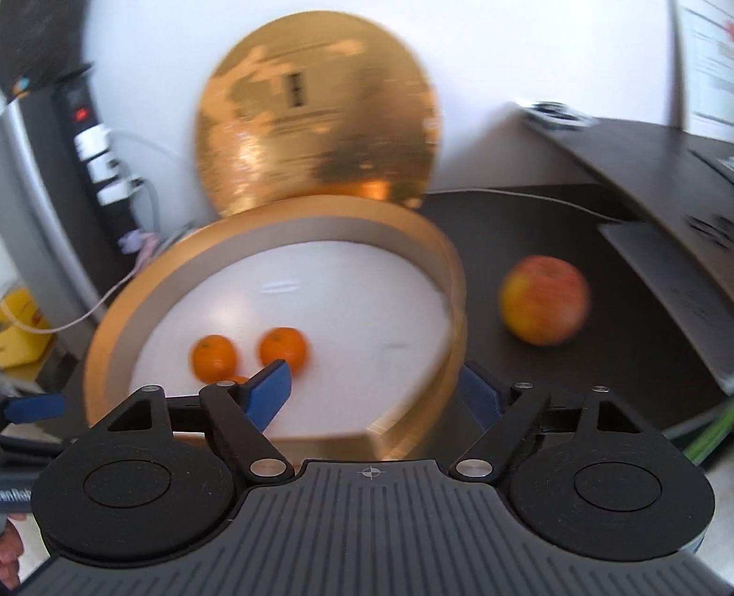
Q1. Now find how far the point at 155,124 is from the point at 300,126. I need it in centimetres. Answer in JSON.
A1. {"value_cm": 32.1}

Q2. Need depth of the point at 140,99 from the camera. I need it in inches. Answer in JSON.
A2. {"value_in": 17.9}

